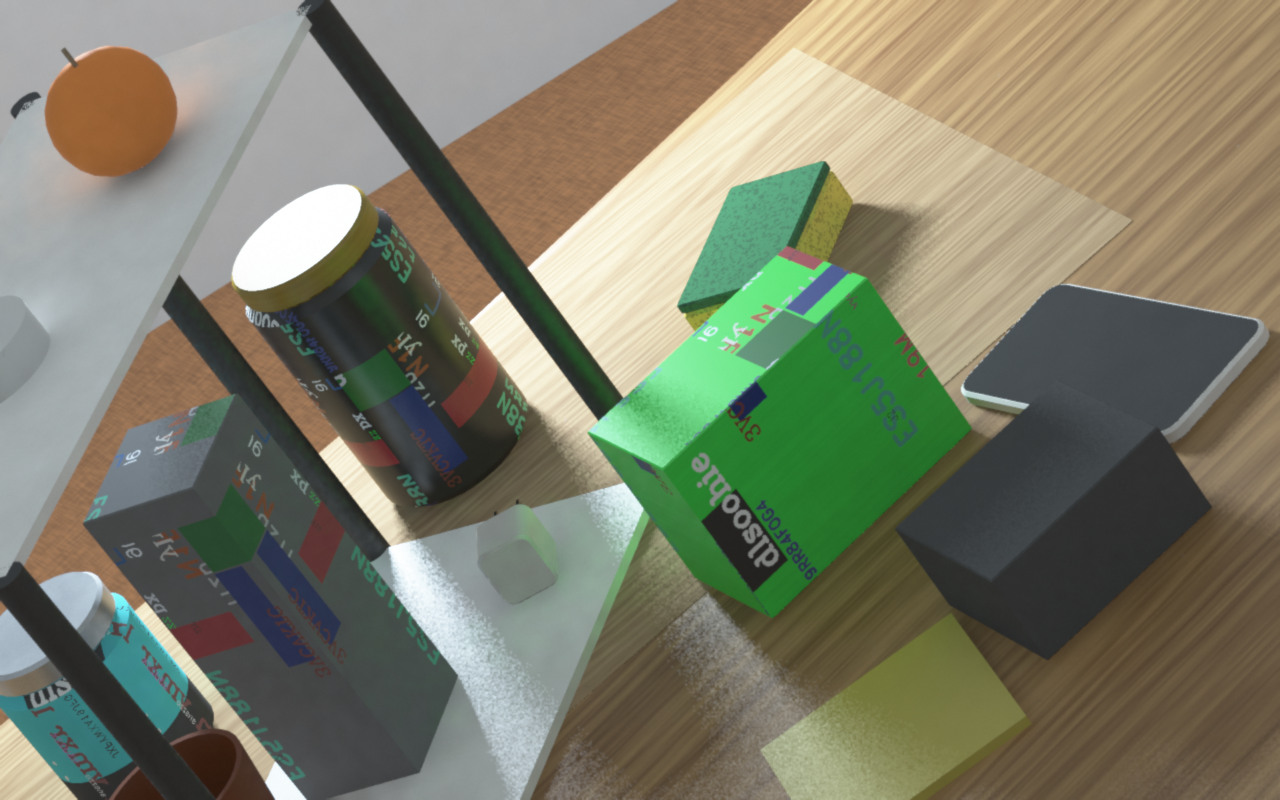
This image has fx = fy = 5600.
Where along the depth axis is the jar at (64, 711), counting from the camera?
A) 17.6 feet
B) 12.5 feet
C) 6.4 feet
D) 8.9 feet
Answer:
D
Which is closer to where the photo was taken from, the box at (1053, 518) or point (374, 139)?
A) point (374, 139)
B) the box at (1053, 518)
Answer:
B
What's the depth of the sponge at (762, 231) in this frame?
A) 4.6 feet
B) 9.2 feet
Answer:
B
Point (1166, 495) — depth?
A) 8.0 feet
B) 18.6 feet
C) 12.2 feet
D) 28.3 feet
Answer:
A
Please verify whether the lens is less than 10 feet from point (190, 644).
A) No
B) Yes
Answer:
B
What's the distance to point (560, 31) from the camera position?
A) 10.3 feet
B) 6.2 feet
C) 28.6 feet
D) 17.2 feet
Answer:
D
